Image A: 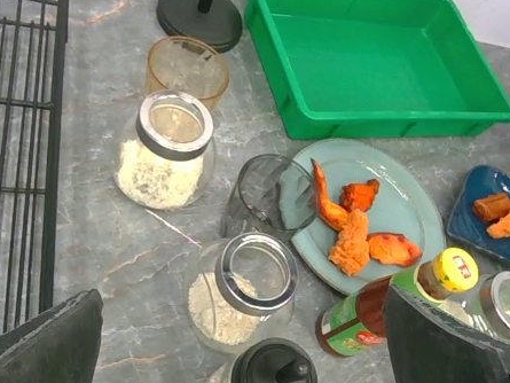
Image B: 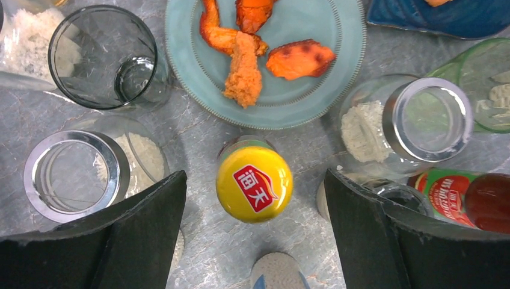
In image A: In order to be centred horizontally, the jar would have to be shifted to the right.
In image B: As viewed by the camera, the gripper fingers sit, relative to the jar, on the left.
